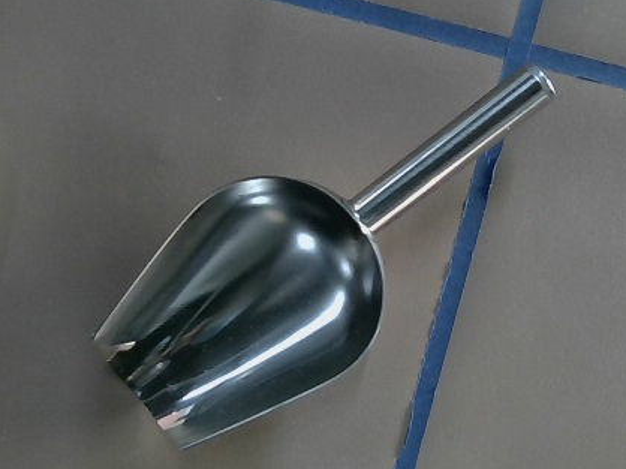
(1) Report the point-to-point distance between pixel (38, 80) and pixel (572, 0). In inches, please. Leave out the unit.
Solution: 10.2
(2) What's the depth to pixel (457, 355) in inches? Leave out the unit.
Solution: 13.3
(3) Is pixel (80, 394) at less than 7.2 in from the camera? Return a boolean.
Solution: False
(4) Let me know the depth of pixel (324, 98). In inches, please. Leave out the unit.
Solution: 13.4
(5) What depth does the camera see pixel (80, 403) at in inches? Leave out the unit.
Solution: 14.0
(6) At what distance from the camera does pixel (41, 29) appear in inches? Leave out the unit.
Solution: 13.8
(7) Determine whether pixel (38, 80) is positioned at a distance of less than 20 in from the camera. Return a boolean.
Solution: True
